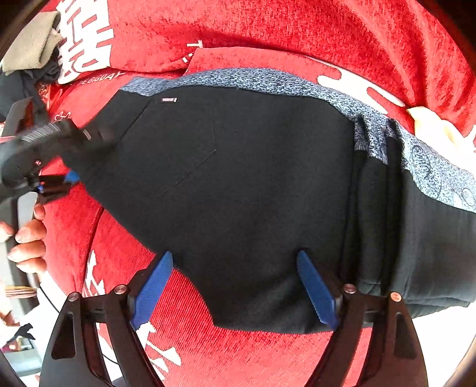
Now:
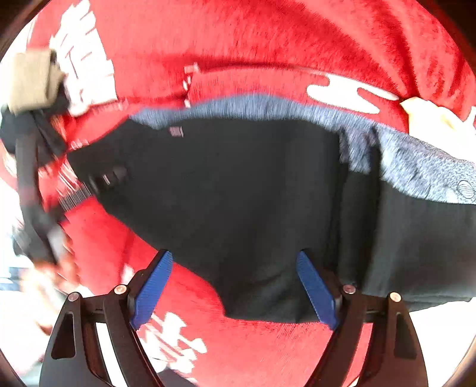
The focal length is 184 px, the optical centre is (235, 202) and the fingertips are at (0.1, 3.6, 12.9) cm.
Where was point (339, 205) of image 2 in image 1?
[356, 195]
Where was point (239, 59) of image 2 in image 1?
[250, 38]
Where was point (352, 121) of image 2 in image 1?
[369, 111]
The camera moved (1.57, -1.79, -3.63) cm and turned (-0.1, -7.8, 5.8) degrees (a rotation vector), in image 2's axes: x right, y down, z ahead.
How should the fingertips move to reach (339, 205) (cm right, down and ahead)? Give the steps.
In image 1: (356, 195)
Lens distortion: too large to triangulate
Depth by eye ≈ 13.5 cm
Right of the camera ≈ 8.7 cm
Down from the camera ≈ 0.2 cm
Offset = (right, down, depth) - fingertips = (8.7, 0.2, 13.5) - (0.1, 3.6, 12.9) = (8.6, -3.4, 0.6) cm
If I closed now, would that point be between the fingertips? no
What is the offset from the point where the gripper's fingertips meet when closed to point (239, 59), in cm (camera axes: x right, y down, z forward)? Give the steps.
In image 1: (250, 38)
Lens distortion: too large to triangulate
Depth by eye ≈ 20.9 cm
Right of the camera ≈ 0.6 cm
Down from the camera ≈ -21.0 cm
Offset = (right, down, depth) - fingertips = (0.6, -21.0, 20.9) - (0.1, 3.6, 12.9) = (0.5, -24.6, 8.0) cm
If I closed now, would that point be between the fingertips? no
